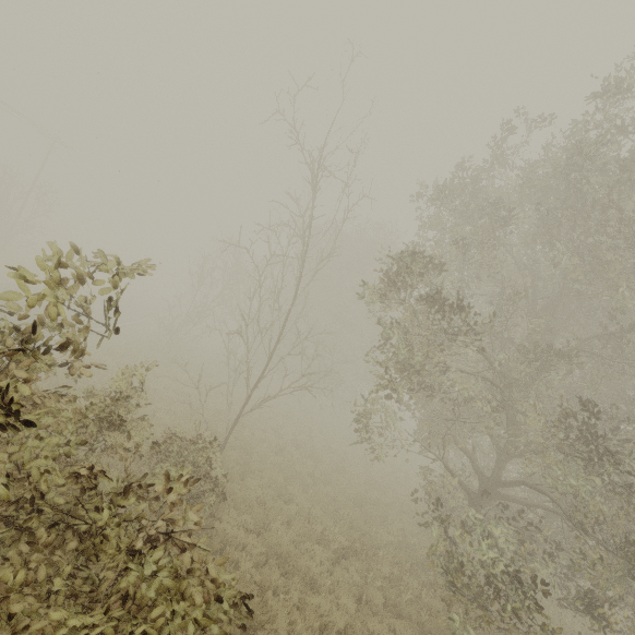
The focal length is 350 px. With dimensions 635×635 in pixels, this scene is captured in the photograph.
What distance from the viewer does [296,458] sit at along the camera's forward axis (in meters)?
16.0

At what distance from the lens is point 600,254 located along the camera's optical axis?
9.02 m

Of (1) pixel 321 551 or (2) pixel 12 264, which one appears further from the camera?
(2) pixel 12 264

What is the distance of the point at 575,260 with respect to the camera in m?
9.57

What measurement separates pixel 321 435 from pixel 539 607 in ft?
54.8

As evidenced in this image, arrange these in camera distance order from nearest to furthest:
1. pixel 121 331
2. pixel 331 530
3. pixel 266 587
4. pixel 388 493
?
pixel 266 587, pixel 331 530, pixel 388 493, pixel 121 331

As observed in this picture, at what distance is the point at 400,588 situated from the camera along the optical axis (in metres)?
9.44

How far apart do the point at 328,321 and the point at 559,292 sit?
18.6 metres

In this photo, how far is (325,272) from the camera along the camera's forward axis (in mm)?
28185

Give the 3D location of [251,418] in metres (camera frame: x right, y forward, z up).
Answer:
(-3.60, 18.83, -5.54)

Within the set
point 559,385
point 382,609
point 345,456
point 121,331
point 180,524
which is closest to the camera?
point 180,524

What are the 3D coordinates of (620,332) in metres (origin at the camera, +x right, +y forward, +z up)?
(8.33, 9.63, -0.43)

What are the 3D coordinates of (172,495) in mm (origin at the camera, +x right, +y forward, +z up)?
(-1743, 4131, -2158)

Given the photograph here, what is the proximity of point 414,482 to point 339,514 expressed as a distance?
9.27 m

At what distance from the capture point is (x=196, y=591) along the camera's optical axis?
3.50 meters

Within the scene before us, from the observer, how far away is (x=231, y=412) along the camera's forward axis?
1777cm

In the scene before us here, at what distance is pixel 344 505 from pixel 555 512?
269 inches

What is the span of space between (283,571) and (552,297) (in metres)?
11.8

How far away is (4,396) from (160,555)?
2318 millimetres

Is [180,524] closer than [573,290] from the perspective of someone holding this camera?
Yes

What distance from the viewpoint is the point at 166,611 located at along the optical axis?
341 centimetres

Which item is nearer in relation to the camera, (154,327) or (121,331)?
(121,331)
